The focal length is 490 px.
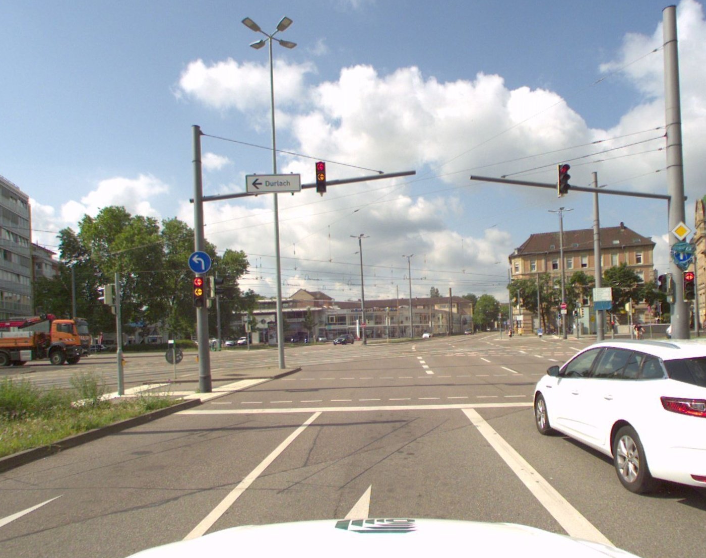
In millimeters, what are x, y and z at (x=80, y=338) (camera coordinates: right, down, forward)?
(-20488, 4592, 37388)

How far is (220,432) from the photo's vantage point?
758cm

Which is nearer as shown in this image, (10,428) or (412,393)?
(10,428)

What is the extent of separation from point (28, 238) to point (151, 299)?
24.7 meters

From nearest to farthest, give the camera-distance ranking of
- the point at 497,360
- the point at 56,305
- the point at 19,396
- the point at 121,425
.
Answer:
1. the point at 121,425
2. the point at 19,396
3. the point at 497,360
4. the point at 56,305

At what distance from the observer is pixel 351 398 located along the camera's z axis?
457 inches

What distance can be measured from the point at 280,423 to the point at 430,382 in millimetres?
7662

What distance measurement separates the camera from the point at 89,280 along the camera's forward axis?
63.9 meters

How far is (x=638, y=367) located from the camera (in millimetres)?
4667

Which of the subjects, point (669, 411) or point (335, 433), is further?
point (335, 433)

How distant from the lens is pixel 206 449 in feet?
21.4

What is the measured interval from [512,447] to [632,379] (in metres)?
2.07

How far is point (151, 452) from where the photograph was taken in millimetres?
6295

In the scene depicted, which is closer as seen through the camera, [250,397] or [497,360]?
[250,397]

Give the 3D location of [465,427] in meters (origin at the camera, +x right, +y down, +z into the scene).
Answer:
(1.83, 2.38, 7.64)

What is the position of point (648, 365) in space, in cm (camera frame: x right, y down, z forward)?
(288, 84, 460)

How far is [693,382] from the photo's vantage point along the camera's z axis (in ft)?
12.9

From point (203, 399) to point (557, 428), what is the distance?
8246 mm

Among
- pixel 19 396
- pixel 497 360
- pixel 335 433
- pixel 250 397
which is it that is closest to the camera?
pixel 335 433

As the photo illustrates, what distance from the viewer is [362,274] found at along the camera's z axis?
205 feet

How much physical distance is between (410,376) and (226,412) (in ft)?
29.4

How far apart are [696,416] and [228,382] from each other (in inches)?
576

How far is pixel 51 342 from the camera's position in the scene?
119 ft
